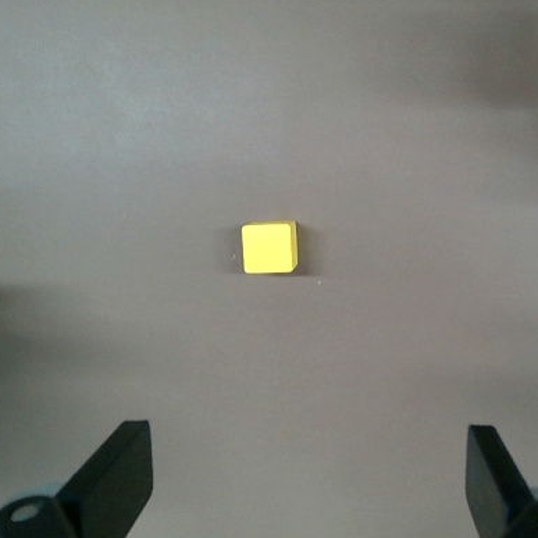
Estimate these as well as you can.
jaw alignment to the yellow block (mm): 68 to the left; 17 up
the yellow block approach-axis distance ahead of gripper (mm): 385
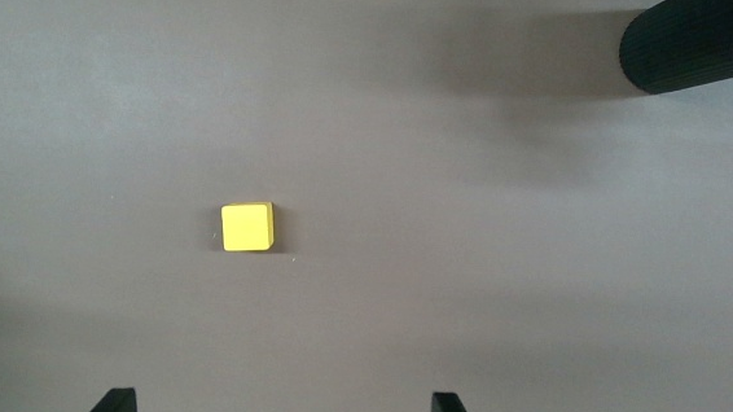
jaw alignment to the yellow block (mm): 65 to the left; 17 up
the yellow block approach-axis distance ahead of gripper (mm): 385
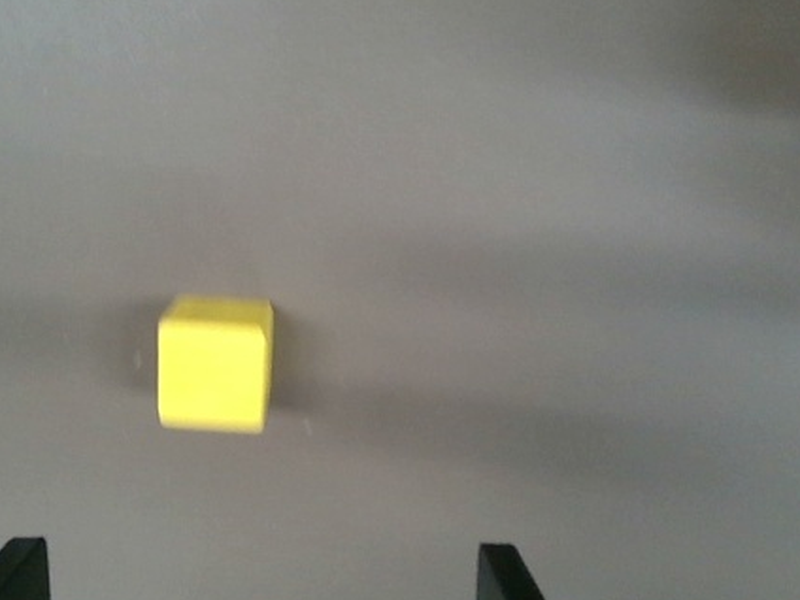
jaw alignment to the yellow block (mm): 34 to the left; 20 up
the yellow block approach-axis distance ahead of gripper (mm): 171
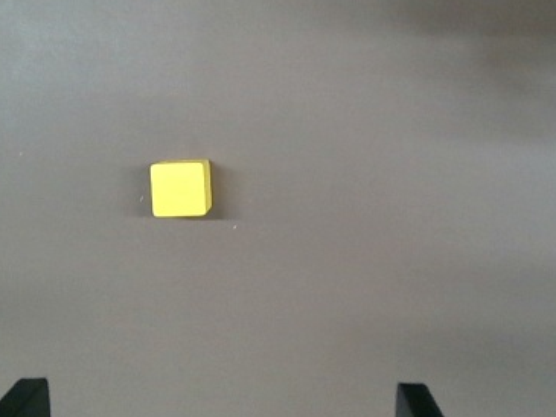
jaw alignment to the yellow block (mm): 65 to the left; 17 up
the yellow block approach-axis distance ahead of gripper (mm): 385
